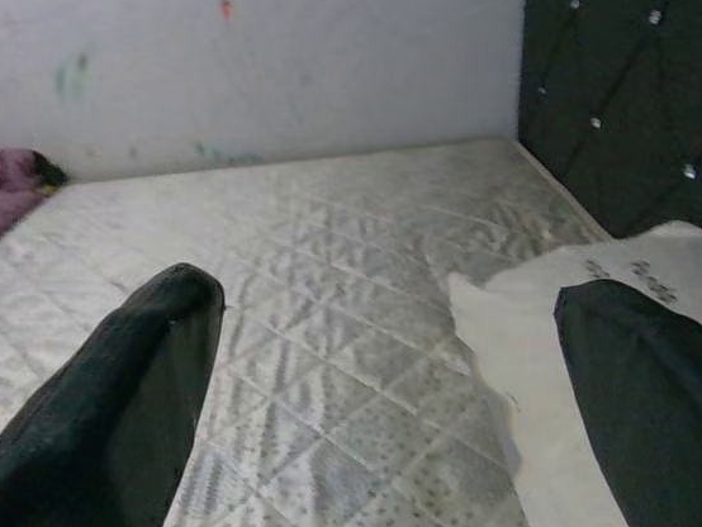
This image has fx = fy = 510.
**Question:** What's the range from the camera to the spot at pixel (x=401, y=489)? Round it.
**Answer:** Approx. 54 centimetres

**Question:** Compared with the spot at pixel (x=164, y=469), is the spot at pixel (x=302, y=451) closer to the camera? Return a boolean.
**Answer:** False

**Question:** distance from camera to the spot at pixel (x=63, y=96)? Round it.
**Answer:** Approx. 132 centimetres

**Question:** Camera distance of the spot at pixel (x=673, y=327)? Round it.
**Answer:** Approx. 8 centimetres

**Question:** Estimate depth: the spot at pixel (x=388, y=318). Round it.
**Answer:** Approx. 78 centimetres

